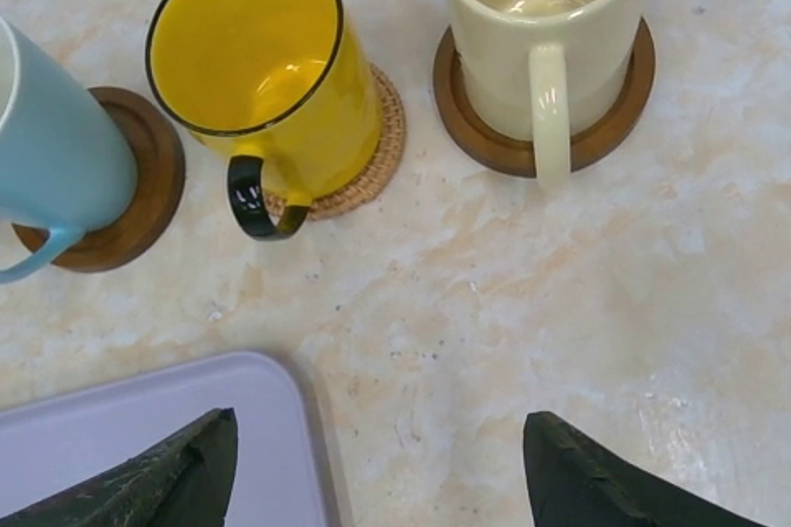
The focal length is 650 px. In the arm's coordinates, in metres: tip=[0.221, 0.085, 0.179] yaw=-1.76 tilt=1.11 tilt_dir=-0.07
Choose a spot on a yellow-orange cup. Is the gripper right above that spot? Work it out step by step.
Yellow-orange cup: pixel (258, 66)
Spot straight below the gripper: (465, 457)
Error right in the picture ≈ -0.099 m
Error up in the picture ≈ 0.196 m
Picture right, in the arm's axes = (cos(yaw), sin(yaw)) = (cos(-1.76), sin(-1.76)) = (-0.188, -0.982)
Picture up, in the arm's axes = (-sin(yaw), cos(yaw)) = (0.982, -0.188)
Move = error right × picture right + error up × picture up = -0.099 × (-0.188, -0.982) + 0.196 × (0.982, -0.188) = (0.211, 0.060) m
New position = tip + move = (0.221, 0.085) + (0.211, 0.060) = (0.432, 0.145) m
Distance to move = √(0.211² + 0.060²) = 0.219 m
Lined up (within 0.02 m)? 0.219 ≥ 0.02, so no
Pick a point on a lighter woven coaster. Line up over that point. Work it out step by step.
Lighter woven coaster: pixel (375, 175)
Spot straight below the gripper: (465, 457)
Error right in the picture ≈ -0.042 m
Error up in the picture ≈ 0.142 m
Picture right, in the arm's axes = (cos(yaw), sin(yaw)) = (cos(-1.76), sin(-1.76)) = (-0.188, -0.982)
Picture up, in the arm's axes = (-sin(yaw), cos(yaw)) = (0.982, -0.188)
Move = error right × picture right + error up × picture up = -0.042 × (-0.188, -0.982) + 0.142 × (0.982, -0.188) = (0.147, 0.015) m
New position = tip + move = (0.221, 0.085) + (0.147, 0.015) = (0.368, 0.100) m
Distance to move = √(0.147² + 0.015²) = 0.148 m
Lined up before moving (within 0.02 m)? 0.148 ≥ 0.02, so no
